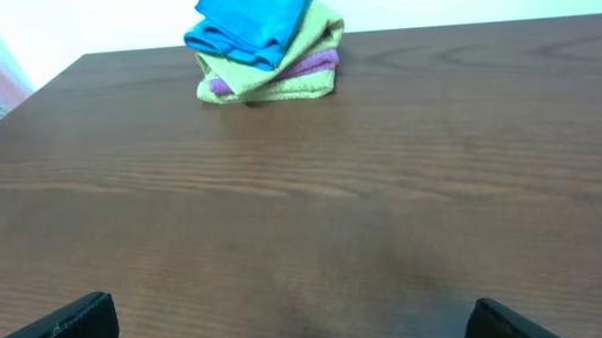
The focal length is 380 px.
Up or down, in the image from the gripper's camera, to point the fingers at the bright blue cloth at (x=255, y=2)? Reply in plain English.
Up in the wrist-cam view.
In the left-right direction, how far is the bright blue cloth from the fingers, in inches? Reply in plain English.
Roughly 1.5 in left for the bright blue cloth.
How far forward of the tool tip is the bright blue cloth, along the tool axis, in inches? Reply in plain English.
Looks like 16.0 in.
